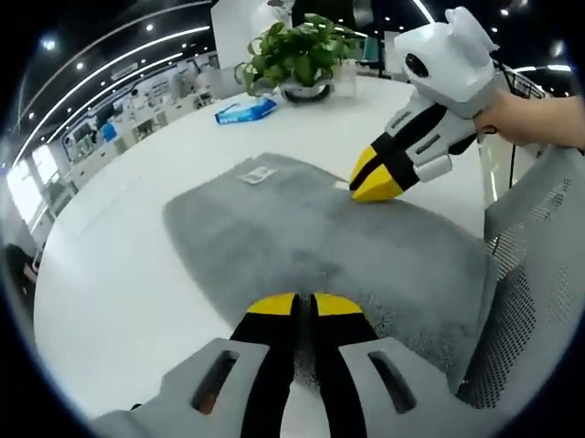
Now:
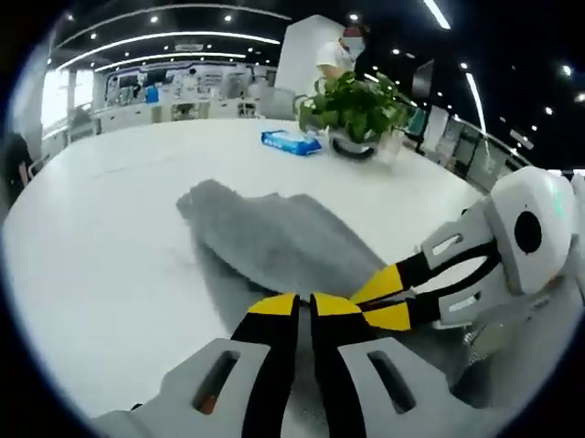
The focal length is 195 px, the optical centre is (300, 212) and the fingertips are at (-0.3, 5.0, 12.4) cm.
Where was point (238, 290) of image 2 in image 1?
[229, 280]
